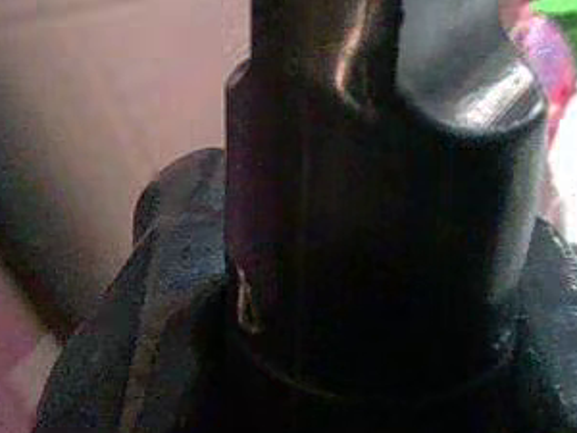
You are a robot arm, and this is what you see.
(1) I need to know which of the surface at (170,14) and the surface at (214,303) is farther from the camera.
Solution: The surface at (170,14)
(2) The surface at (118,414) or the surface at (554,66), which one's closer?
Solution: The surface at (118,414)
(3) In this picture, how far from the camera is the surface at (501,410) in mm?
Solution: Approximately 63 mm
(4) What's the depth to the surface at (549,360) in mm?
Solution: Approximately 61 mm
